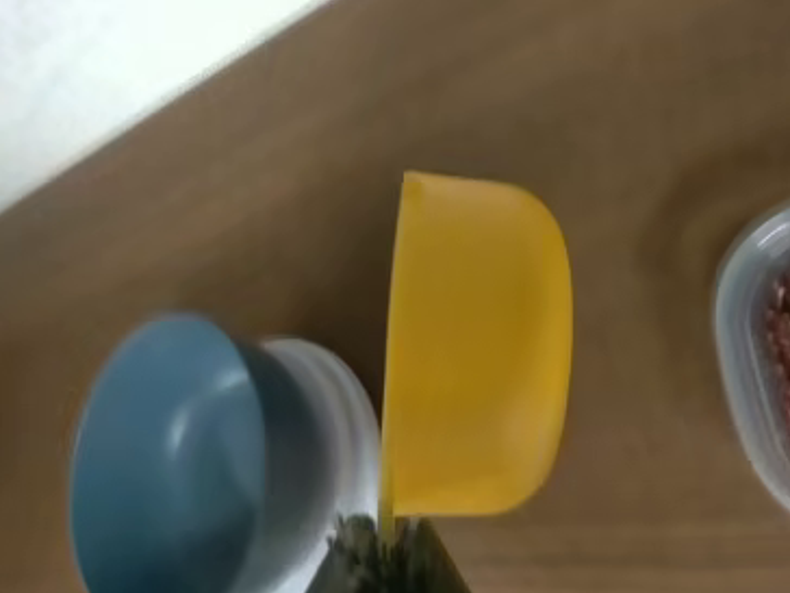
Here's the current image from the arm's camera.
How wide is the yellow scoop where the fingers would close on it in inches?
Roughly 1.0 inches.
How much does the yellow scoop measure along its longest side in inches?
About 1.9 inches, I think.
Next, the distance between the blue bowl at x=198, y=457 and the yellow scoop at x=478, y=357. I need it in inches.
Just about 15.0 inches.
